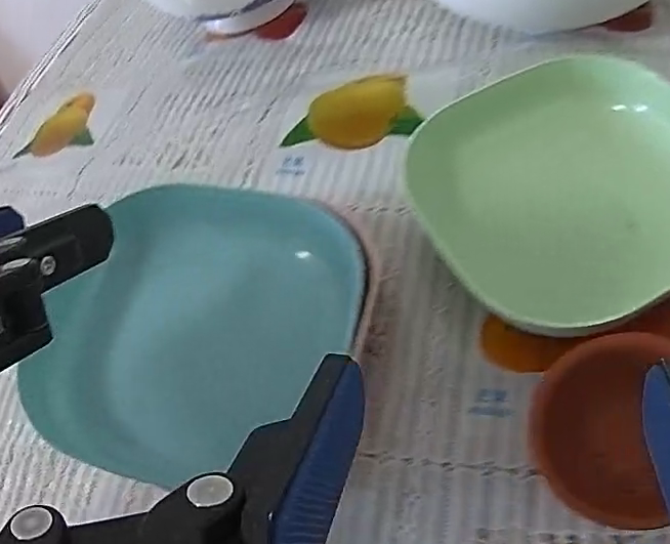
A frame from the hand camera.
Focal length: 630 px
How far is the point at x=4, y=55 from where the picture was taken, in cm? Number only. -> 72.7
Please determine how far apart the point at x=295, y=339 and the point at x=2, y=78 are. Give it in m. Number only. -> 0.725
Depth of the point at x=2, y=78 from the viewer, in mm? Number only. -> 759
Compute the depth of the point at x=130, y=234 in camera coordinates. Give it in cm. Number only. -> 30.2
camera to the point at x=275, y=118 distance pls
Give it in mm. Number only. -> 364
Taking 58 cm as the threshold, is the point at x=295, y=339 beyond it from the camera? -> No.
